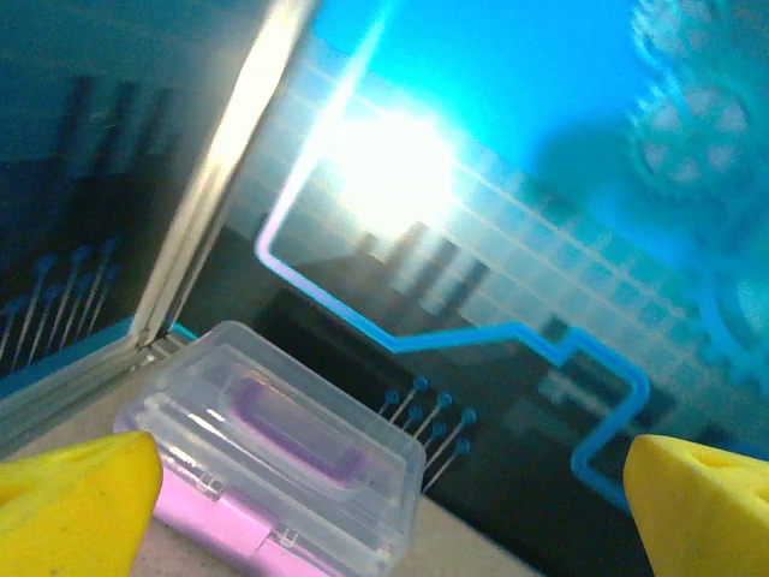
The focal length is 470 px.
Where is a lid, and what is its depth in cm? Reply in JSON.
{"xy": [236, 414], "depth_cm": 38.6}
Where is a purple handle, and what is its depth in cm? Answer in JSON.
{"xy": [340, 474], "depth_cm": 39.9}
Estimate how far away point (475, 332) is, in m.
0.56
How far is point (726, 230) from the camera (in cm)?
46.8
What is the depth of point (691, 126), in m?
0.45
